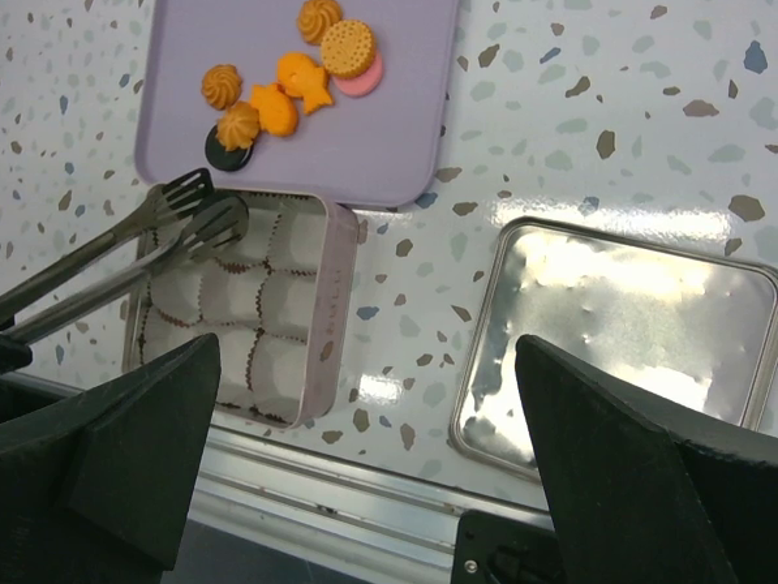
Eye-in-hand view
Prompt: L/R offset to the black cookie @ x=232, y=160 from the tips in centimeters?
Response: 12.4 cm to the left

Prompt: What's the depth of the black cookie @ x=232, y=160 in this frame in centimeters?
Response: approximately 45.8 cm

Prompt: how far left or right do the fingers have to go to be in line with the orange cookie @ x=348, y=46
Measure in centimeters.
Response: 1.8 cm to the left

Prompt: How far do I shift left or right to line up with the lilac tray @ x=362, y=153 in centimeters?
Response: 0.6 cm to the left

Prompt: How far ahead, along the approach direction, is the orange cookie @ x=348, y=46 from the gripper fingers in centimeters?
Response: approximately 33.3 cm

Prompt: How far ahead along the tool axis is the lilac tray from the TCP in centimeters?
Response: approximately 27.6 cm

